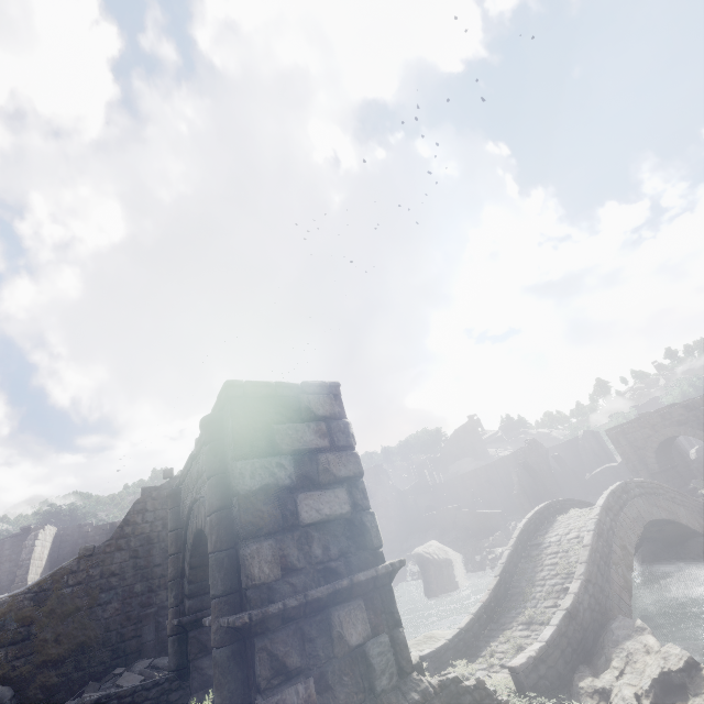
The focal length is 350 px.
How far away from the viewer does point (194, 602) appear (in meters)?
9.11

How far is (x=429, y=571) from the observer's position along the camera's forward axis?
3073cm

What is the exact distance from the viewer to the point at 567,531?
14.9 m

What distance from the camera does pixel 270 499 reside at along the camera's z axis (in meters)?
6.07

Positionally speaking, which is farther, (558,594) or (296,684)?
(558,594)

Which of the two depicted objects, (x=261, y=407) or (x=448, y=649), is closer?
(x=261, y=407)

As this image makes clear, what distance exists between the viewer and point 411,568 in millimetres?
36344

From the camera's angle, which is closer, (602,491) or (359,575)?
(359,575)

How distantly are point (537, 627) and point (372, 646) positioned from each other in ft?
30.5

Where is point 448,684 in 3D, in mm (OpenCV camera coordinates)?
(1844, 6373, 6742)

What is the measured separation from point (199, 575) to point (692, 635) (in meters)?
16.4

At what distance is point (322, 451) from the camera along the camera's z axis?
22.9 feet

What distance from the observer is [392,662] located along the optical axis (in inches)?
220

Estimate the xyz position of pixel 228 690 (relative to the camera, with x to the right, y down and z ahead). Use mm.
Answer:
(-1769, 4835, 5031)

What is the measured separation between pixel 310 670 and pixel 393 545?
47.0m

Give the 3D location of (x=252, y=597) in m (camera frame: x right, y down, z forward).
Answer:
(-1.47, 3.63, 5.20)

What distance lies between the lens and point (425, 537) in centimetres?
4497

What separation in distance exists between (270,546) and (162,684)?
625 centimetres

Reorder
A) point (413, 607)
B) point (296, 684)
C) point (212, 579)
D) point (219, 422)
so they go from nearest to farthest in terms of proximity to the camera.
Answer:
point (296, 684) → point (212, 579) → point (219, 422) → point (413, 607)

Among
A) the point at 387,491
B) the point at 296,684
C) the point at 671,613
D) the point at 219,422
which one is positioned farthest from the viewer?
the point at 387,491

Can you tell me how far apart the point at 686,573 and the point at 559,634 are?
11.1 metres

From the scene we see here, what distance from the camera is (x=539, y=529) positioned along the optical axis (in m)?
16.7

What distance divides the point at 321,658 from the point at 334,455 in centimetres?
307
